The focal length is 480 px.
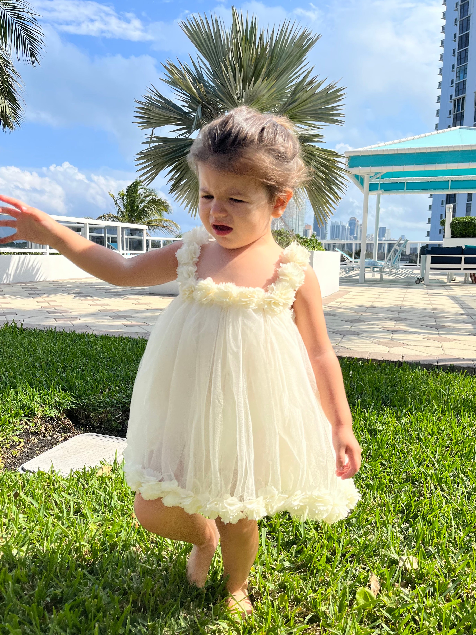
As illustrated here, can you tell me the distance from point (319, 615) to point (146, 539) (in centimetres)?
58

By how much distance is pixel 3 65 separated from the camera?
12.1m

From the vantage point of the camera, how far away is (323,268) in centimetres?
947

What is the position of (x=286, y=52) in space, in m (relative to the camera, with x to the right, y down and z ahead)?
(0.81, -4.39, 7.99)

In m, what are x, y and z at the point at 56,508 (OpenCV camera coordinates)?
(-0.64, 0.68, 1.66)

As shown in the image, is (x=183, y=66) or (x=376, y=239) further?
(x=376, y=239)

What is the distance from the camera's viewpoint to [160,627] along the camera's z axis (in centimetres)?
117

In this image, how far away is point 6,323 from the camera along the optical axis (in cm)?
488

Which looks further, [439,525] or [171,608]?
[439,525]

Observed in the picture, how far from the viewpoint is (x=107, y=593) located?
4.16 feet

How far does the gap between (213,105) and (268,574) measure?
319 inches

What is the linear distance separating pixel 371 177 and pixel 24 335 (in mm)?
12504

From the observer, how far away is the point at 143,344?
397 cm

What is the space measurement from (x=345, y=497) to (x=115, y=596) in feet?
2.14

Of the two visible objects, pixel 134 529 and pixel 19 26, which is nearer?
pixel 134 529

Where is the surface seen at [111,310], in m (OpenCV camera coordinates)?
(-1.84, -0.10, 6.87)

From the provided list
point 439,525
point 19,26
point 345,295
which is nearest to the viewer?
point 439,525

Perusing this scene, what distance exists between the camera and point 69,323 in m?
5.63

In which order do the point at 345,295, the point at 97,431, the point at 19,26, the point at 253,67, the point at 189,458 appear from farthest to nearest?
the point at 19,26 > the point at 345,295 > the point at 253,67 > the point at 97,431 > the point at 189,458

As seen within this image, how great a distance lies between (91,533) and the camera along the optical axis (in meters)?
1.52

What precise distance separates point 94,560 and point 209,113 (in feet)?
26.4

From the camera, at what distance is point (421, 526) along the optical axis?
1.54 metres

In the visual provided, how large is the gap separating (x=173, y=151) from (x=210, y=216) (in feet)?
24.5
